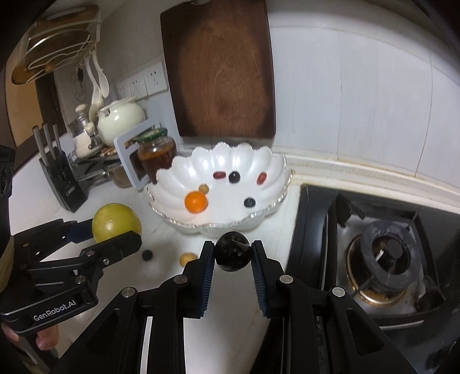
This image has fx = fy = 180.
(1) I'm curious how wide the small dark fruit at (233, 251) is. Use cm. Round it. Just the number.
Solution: 3
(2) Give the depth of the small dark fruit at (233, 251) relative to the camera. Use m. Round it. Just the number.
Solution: 0.11
